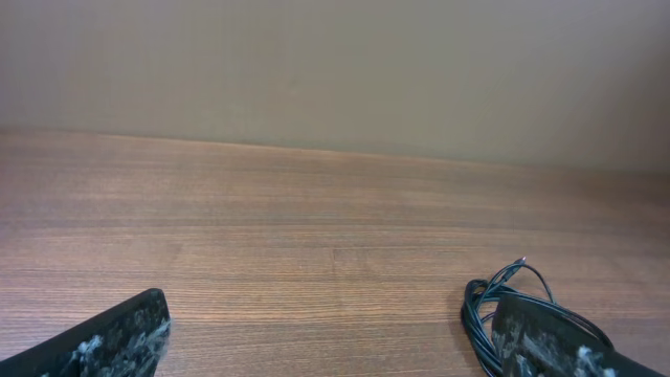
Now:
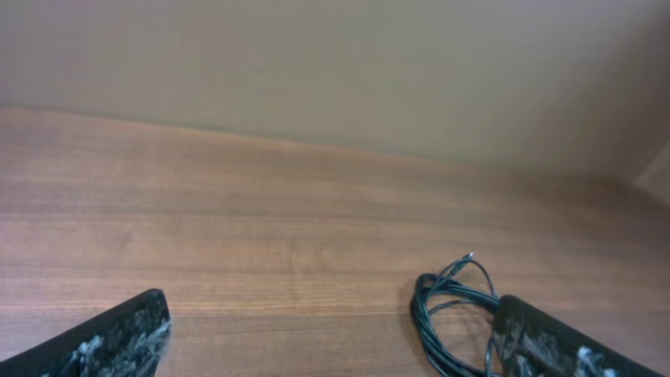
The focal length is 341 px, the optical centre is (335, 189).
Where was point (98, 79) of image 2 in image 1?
[148, 101]
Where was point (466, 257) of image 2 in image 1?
[518, 261]
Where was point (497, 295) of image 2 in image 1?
[556, 302]
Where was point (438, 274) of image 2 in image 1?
[489, 280]
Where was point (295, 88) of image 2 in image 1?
[331, 97]
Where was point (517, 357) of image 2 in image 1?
on the gripper
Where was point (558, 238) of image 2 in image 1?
[623, 239]
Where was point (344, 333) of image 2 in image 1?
[393, 342]
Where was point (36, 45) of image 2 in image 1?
[95, 75]
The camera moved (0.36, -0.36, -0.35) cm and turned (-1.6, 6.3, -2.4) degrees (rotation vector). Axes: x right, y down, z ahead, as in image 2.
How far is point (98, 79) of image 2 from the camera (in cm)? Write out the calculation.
In image 1: (148, 101)
Lens distortion: small
Corrected for the turn = (148, 101) rotated by (1.6, -6.3, 2.4) degrees = (99, 75)
Shift in y = 75 - 79 = -4 px, too small to triangulate
Depth ≈ 52.1 cm
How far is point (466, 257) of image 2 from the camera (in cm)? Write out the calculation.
In image 1: (518, 261)
Lens distortion: small
Corrected for the turn = (518, 261) rotated by (1.6, -6.3, 2.4) degrees = (469, 254)
Shift in x = 469 - 466 = 3 px, too small to triangulate
Depth ≈ 42.3 cm
